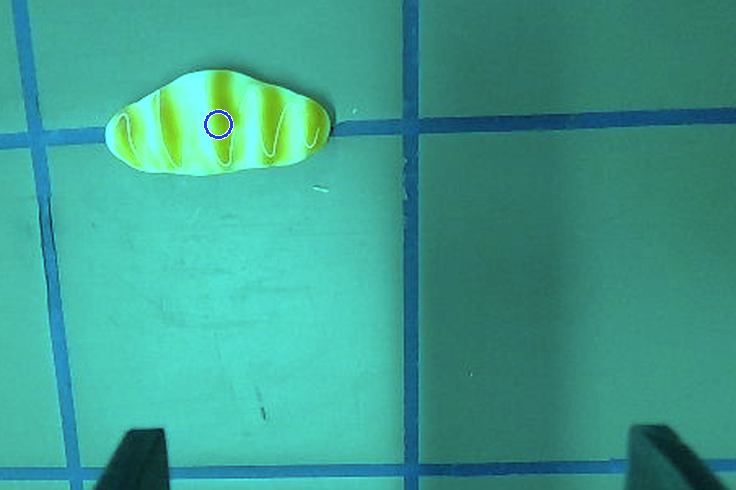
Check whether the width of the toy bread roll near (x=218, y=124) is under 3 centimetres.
No.

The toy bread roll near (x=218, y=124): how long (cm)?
13.2

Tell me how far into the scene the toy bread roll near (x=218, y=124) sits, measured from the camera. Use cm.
45.1

